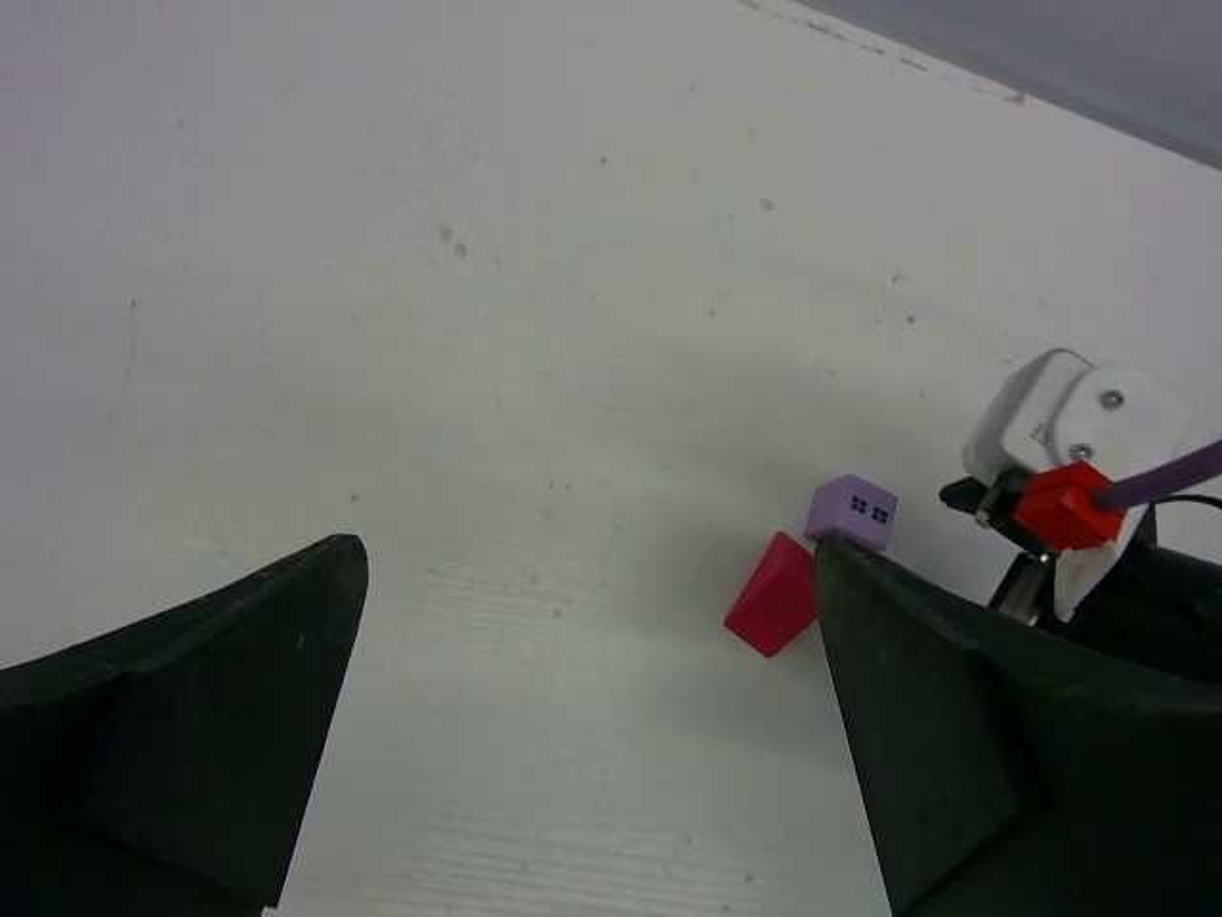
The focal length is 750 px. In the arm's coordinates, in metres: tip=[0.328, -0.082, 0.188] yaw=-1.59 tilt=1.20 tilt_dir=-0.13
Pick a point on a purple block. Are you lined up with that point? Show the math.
Purple block: pixel (854, 507)
Going straight down, the gripper lands at: (480, 662)
Offset right in the picture ~ 0.173 m
Offset up in the picture ~ 0.075 m
Picture right, in the arm's axes = (cos(yaw), sin(yaw)) = (cos(-1.59), sin(-1.59)) = (-0.019, -1.000)
Picture up, in the arm's axes = (-sin(yaw), cos(yaw)) = (1.000, -0.019)
Move = offset right * picture right + offset up * picture up = 0.173 * (-0.019, -1.000) + 0.075 * (1.000, -0.019) = (0.072, -0.174) m
Target = tip + move = (0.328, -0.082) + (0.072, -0.174) = (0.400, -0.256) m
Distance to move = sqrt(0.072**2 + (-0.174)**2) = 0.188 m
Lined up (within 0.02 m)? 0.188 >= 0.02, so no
